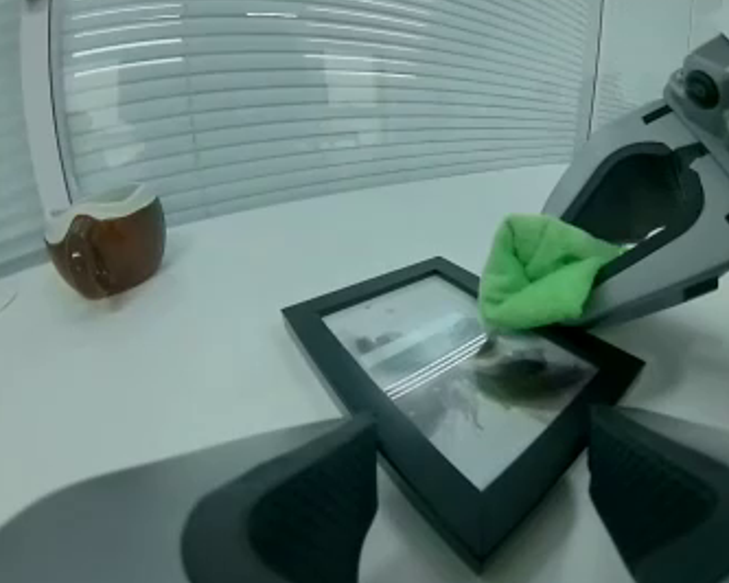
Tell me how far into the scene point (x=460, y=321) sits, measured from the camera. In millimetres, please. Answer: About 174 mm
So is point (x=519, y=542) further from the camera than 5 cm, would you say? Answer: Yep
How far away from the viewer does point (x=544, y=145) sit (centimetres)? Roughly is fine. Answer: About 66 cm
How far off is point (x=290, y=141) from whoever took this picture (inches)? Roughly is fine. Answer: About 17 in
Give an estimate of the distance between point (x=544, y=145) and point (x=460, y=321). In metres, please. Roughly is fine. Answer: About 0.72 m
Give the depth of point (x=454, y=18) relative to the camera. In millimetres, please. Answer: About 427 mm
